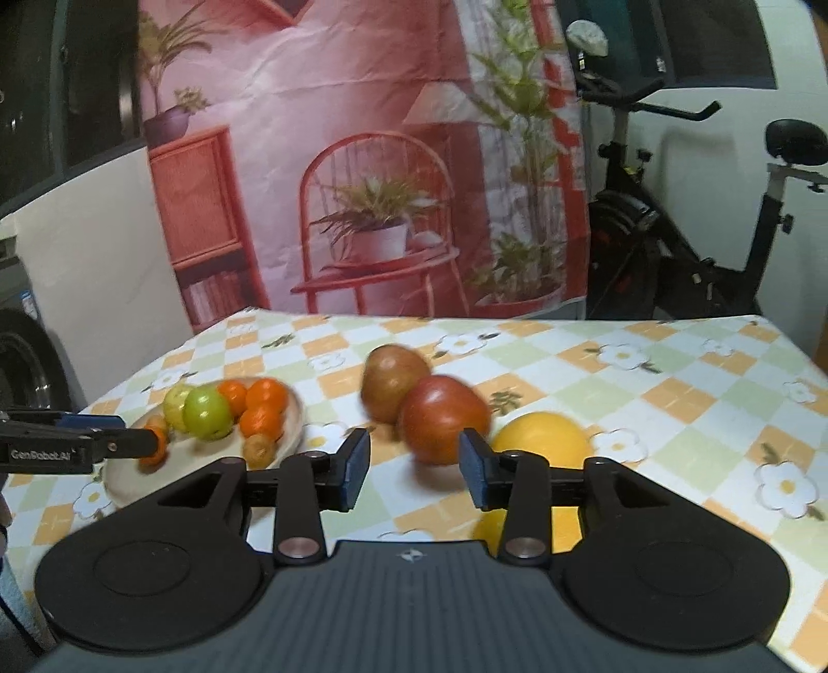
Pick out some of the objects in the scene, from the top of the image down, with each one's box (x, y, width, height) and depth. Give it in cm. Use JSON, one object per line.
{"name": "black exercise bike", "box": [575, 71, 253, 248], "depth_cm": 108.5}
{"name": "brown pear", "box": [360, 344, 71, 80], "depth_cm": 29.1}
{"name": "small brown fruit", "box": [398, 375, 93, 90], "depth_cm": 23.3}
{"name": "round plate", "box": [102, 377, 202, 131], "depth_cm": 24.5}
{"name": "orange fruit", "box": [246, 378, 43, 36], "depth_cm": 32.0}
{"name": "orange fruit", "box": [216, 379, 32, 40], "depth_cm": 32.9}
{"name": "green apple", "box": [162, 382, 32, 50], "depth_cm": 30.8}
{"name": "green apple", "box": [183, 385, 51, 56], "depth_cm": 28.7}
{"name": "orange fruit", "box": [239, 403, 45, 38], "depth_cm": 28.7}
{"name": "yellow fruit", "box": [472, 412, 121, 141], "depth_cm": 19.5}
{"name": "orange fruit", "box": [139, 425, 28, 42], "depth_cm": 27.4}
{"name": "small brown fruit", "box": [242, 434, 34, 36], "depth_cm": 25.8}

